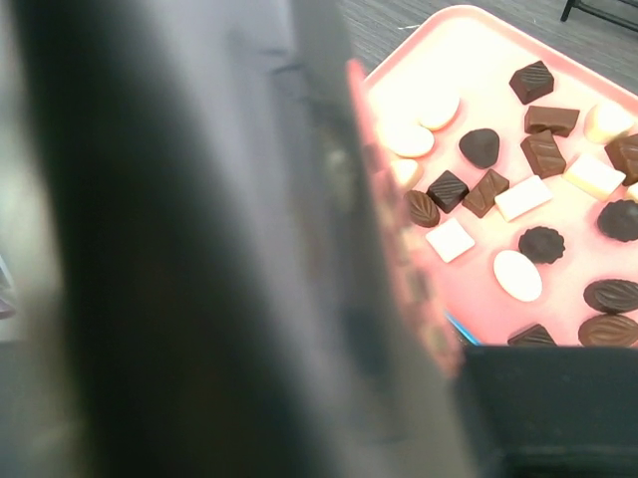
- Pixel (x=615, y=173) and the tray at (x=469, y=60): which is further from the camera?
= tray at (x=469, y=60)
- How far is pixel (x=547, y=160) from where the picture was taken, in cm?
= 29.9
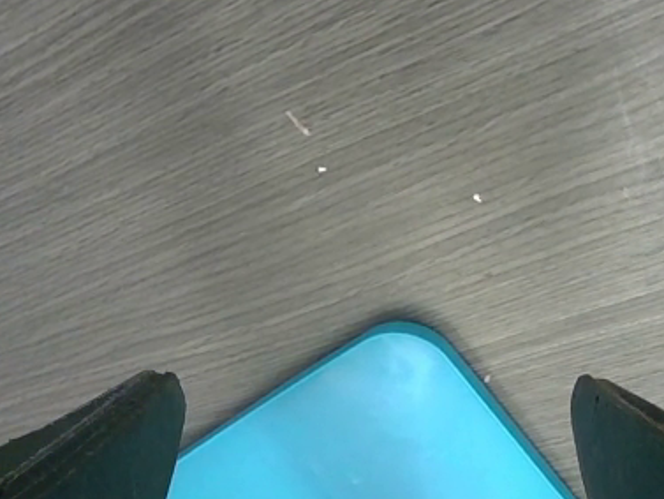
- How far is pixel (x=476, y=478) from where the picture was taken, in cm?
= 27.8
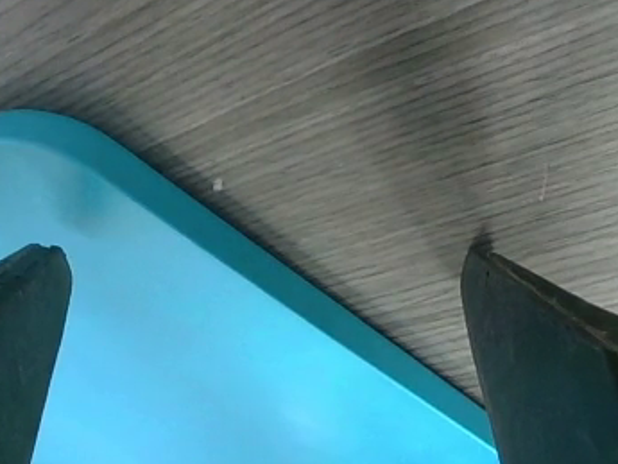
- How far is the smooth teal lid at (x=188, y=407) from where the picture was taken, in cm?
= 21.1
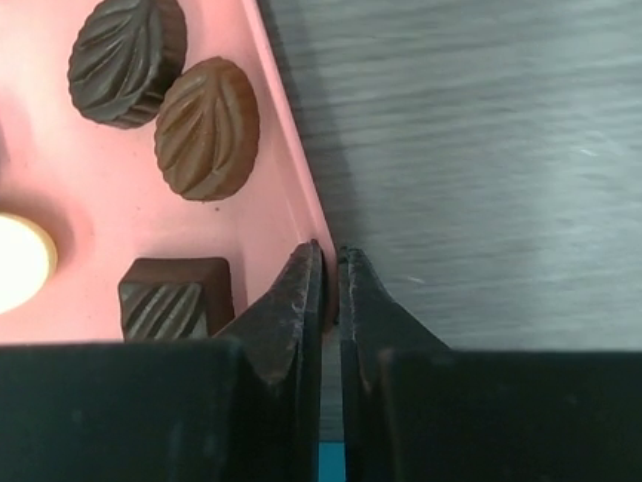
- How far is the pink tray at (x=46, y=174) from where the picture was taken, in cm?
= 15.6
